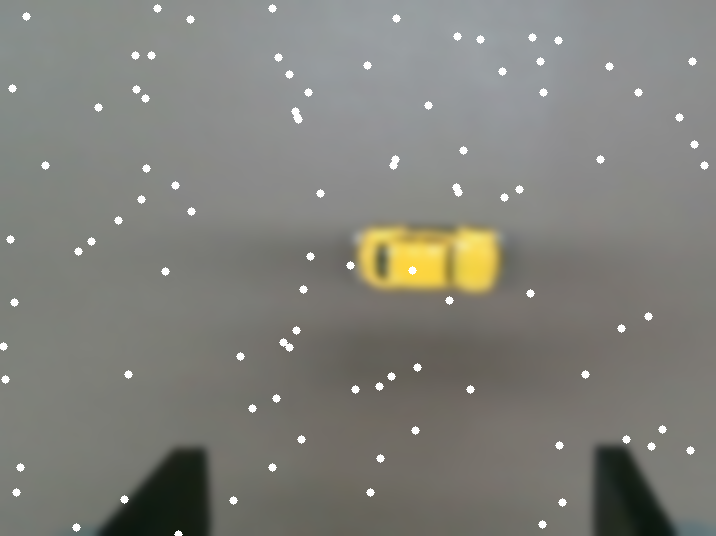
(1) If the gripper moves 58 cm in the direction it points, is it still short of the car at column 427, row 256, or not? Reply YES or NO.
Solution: NO
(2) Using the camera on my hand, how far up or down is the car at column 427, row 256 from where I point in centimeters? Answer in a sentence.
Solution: From the hand camera's perspective, the car at column 427, row 256 is offset from the gripper centerline by 0.6 cm up.
